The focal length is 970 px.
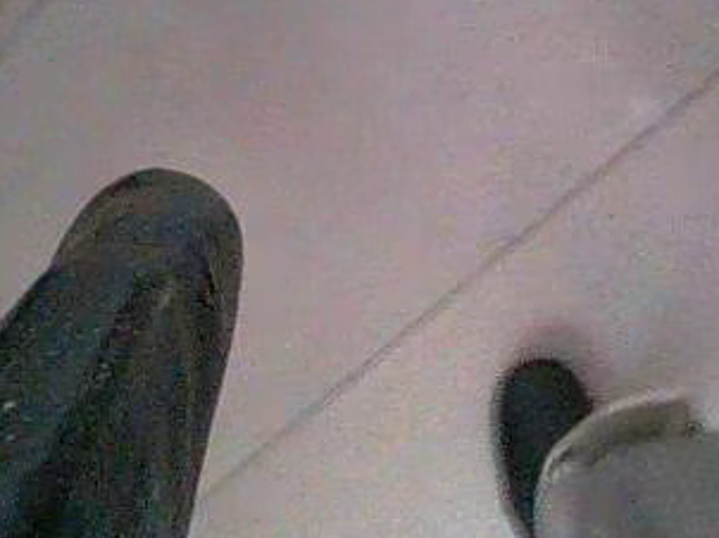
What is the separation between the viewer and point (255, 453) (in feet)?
2.150

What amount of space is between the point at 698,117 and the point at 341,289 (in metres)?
0.255

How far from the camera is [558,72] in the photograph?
60.5cm

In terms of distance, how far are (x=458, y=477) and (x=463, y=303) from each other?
11.2 centimetres

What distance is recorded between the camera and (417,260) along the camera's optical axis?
0.630 m

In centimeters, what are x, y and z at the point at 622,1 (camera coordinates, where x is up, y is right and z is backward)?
(17.1, 16.8, -59.3)

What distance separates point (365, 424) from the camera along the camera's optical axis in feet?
2.108

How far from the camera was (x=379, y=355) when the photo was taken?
63.8 centimetres

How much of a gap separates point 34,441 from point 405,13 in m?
0.589

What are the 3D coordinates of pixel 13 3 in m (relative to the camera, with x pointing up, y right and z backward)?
(0.184, -0.239, -0.675)

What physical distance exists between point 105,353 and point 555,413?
547 millimetres

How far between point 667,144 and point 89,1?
401mm

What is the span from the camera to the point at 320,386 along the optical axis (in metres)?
0.646

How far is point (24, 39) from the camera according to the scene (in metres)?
0.677

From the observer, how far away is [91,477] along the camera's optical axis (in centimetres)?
6.5

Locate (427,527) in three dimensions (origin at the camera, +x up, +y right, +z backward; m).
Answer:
(-0.165, 0.045, -0.639)

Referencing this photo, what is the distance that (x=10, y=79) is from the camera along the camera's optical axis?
2.237ft
